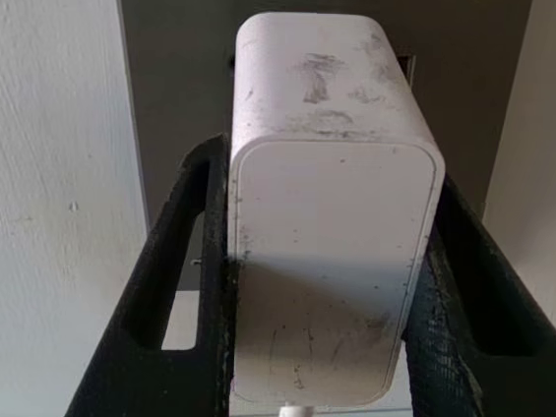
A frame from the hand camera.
viewer distance to the dark grey wall socket at 470,52 = 152mm.
the spot at pixel 533,274 depth from viewpoint = 213mm.
lens-to-spot at pixel 305,238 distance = 96mm.
the white adapter at 336,218–the spot at pixel 533,274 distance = 142mm.
the white adapter at 336,218 depth from viewpoint = 94mm.
larger camera distance the spot at pixel 422,275 or the spot at pixel 127,129 = The spot at pixel 127,129.
the spot at pixel 474,147 observed depth = 166mm.
